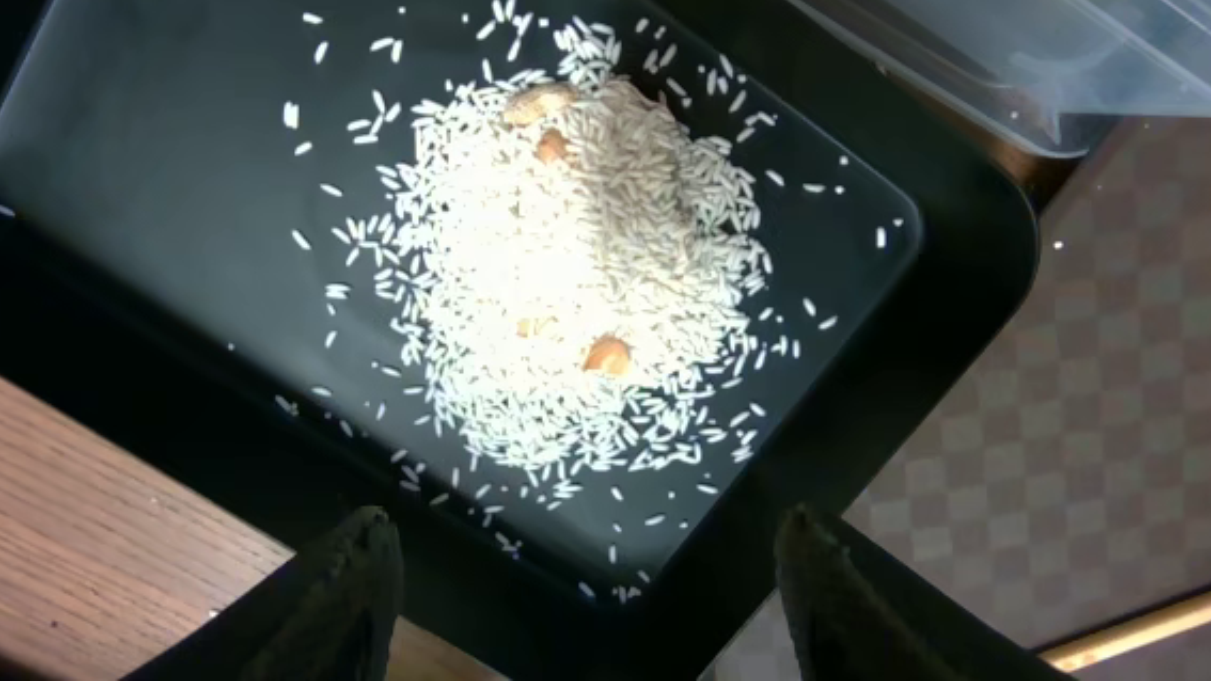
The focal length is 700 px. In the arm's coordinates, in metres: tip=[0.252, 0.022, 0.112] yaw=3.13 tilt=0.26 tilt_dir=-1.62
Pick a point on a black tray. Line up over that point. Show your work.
Black tray: pixel (483, 598)
Spot straight below the gripper: (575, 336)
Error right in the picture ≈ -0.028 m
Error up in the picture ≈ -0.082 m
Picture right, in the arm's axes = (cos(yaw), sin(yaw)) = (cos(3.13), sin(3.13)) = (-1.000, 0.012)
Picture up, in the arm's axes = (-sin(yaw), cos(yaw)) = (-0.012, -1.000)
Move = error right * picture right + error up * picture up = -0.028 * (-1.000, 0.012) + (-0.082) * (-0.012, -1.000) = (0.029, 0.082) m
Target = tip + move = (0.252, 0.022) + (0.029, 0.082) = (0.281, 0.104) m
Distance to move = sqrt(0.029^2 + 0.082^2) = 0.087 m
Lined up to begin with (within 0.02 m)? 0.087 >= 0.02, so no
